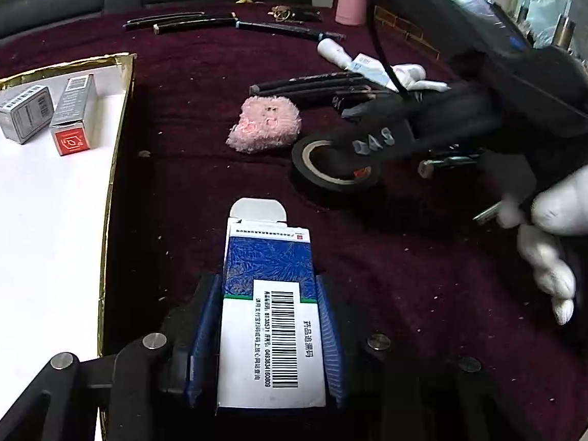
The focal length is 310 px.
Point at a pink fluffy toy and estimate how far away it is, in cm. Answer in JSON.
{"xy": [264, 124], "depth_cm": 20.3}
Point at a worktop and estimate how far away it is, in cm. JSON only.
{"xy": [213, 88], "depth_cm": 29.1}
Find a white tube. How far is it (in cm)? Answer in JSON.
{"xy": [336, 54], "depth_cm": 36.5}
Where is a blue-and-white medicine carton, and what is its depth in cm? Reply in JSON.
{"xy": [272, 318], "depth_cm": 9.7}
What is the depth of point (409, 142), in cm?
10.8
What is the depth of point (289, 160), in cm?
21.7
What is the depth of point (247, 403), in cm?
8.1
